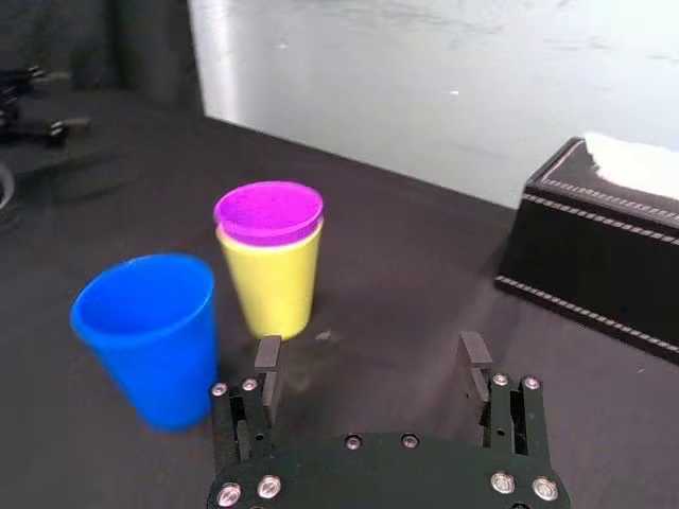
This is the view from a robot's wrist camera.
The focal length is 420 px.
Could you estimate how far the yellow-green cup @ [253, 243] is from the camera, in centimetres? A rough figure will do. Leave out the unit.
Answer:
23
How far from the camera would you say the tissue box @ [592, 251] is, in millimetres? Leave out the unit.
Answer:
279
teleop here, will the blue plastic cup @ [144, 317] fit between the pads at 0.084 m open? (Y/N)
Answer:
Y
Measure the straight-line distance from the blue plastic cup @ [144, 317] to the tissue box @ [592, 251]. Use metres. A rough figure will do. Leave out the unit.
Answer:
0.29
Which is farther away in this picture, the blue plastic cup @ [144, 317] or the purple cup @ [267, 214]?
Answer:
purple cup
